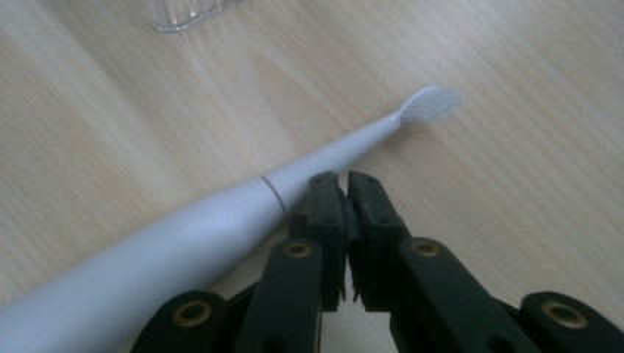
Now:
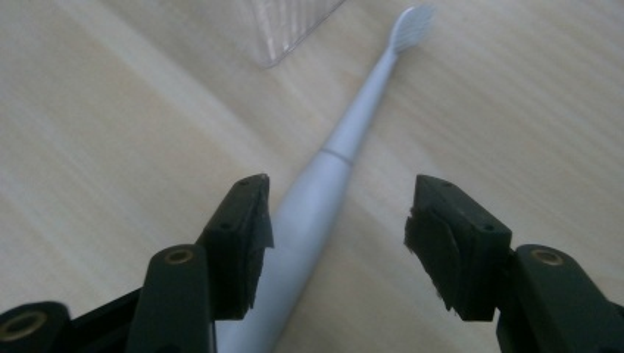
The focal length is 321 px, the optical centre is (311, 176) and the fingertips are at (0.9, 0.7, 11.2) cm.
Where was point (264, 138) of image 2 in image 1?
[142, 113]
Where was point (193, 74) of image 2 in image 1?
[62, 16]
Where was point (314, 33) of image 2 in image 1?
[233, 7]
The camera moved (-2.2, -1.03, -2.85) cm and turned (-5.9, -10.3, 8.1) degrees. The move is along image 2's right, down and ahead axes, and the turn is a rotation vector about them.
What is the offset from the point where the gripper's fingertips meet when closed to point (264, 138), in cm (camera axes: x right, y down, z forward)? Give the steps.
Match in image 1: (142, 113)
Lens distortion: small
Corrected for the turn = (142, 113) rotated by (5.9, 10.3, -8.1) degrees = (198, 104)
Shift in x = 198 - 264 = -66 px
Pixels from centre = 198 - 311 = -113 px
Depth = (focal length * move right - pixels from centre * move ahead) / shift = (321 * (-2.2) - (-113) * (-2.85)) / (-66) = (-706.2 - 322.05) / (-66) = -1028.25 / (-66) = 15.6 cm
Right of the camera = (x - centre x) * depth / focal length = (264 - 311) * 15.6 / 321 = -2.3 cm
Down from the camera = (y - centre y) * depth / focal length = (138 - 176) * 15.6 / 321 = -1.8 cm
Offset = (right, down, depth) - fingertips = (-2.3, -1.8, 15.6) - (0.9, 0.7, 11.2) = (-3.2, -2.5, 4.4) cm
Between the fingers? no
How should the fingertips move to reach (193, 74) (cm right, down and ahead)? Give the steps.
Match in image 1: (62, 16)
Lens distortion: small
Corrected for the turn = (62, 16) rotated by (5.9, 10.3, -8.1) degrees = (115, 26)
Shift in x = 115 - 193 = -78 px
Pixels from centre = 115 - 311 = -196 px
Depth = (focal length * move right - pixels from centre * move ahead) / shift = (321 * (-2.2) - (-196) * (-2.85)) / (-78) = (-706.2 - 558.6) / (-78) = -1264.8 / (-78) = 16.2 cm
Right of the camera = (x - centre x) * depth / focal length = (193 - 311) * 16.2 / 321 = -6.0 cm
Down from the camera = (y - centre y) * depth / focal length = (74 - 176) * 16.2 / 321 = -5.1 cm
Offset = (right, down, depth) - fingertips = (-6.0, -5.1, 16.2) - (0.9, 0.7, 11.2) = (-6.9, -5.8, 5.0) cm
Between the fingers? no
